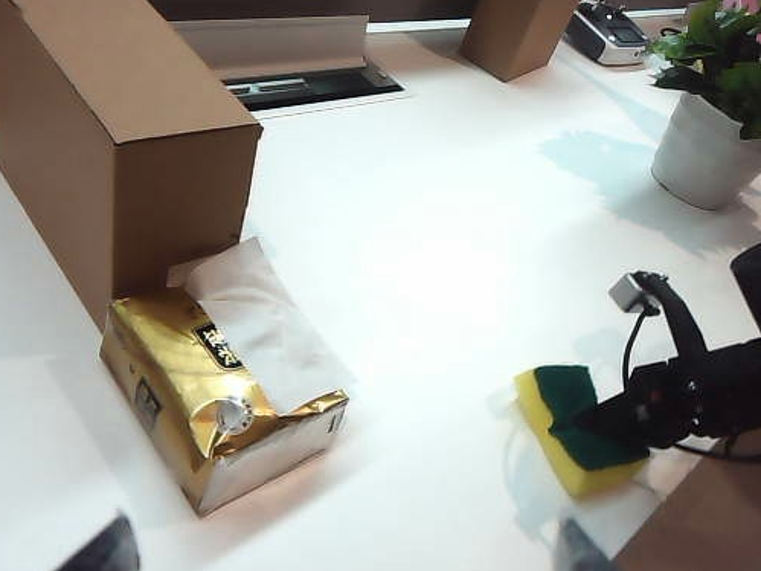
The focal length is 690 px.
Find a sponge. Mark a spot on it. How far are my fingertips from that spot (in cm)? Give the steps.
Where the fingertips would meet: at (343, 543), depth ≈ 9.5 cm
Sponge: at (589, 463), depth ≈ 51.1 cm
Ahead = object depth - fingertip depth = 51.1 - 9.5 = 41.6 cm
Right of the fingertips ≈ 14.0 cm
Down from the fingertips ≈ 10.7 cm
Straight-line distance = √(ahead² + right² + down²) = √(41.6² + 14.0² + 10.7²) = 45.2 cm
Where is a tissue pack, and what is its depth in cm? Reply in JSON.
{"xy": [212, 425], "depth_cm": 39.7}
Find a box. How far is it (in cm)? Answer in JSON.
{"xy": [121, 145], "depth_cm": 37.3}
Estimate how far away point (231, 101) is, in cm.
43.3
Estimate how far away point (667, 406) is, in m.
0.485
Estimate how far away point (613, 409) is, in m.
0.522
